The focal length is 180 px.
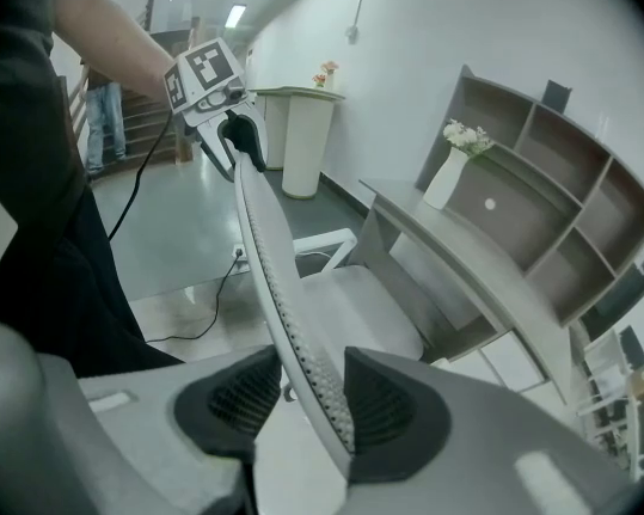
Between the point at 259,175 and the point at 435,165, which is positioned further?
the point at 435,165

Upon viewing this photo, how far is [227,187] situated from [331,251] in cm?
109.0

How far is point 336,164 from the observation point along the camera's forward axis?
1513 millimetres

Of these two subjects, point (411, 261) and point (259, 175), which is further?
point (411, 261)

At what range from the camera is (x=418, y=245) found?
0.588 meters

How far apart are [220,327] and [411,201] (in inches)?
36.19

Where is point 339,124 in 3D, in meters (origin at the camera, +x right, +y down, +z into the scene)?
(0.163, -1.129, 1.334)

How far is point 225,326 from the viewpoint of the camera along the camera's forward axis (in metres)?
0.654

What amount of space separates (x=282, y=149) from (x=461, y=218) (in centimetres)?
170.1

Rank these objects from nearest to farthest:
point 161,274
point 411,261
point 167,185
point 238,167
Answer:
point 238,167
point 161,274
point 411,261
point 167,185

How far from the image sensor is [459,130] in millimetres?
493

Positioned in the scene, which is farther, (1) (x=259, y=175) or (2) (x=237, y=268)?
(2) (x=237, y=268)

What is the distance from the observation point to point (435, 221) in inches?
22.77

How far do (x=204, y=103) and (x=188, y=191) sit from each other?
1.463 m

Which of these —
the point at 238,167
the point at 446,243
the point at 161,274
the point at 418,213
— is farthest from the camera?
the point at 161,274

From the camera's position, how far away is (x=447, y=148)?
633mm

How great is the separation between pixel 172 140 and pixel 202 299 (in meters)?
2.137

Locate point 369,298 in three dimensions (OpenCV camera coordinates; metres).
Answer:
(0.194, 0.165, 0.711)

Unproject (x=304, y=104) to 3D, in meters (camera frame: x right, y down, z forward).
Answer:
(-0.104, -0.985, 0.951)

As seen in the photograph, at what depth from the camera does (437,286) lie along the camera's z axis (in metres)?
0.913

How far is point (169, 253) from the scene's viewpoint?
0.781 metres

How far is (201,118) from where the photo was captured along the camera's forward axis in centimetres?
17.8

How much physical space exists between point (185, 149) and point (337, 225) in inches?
78.52
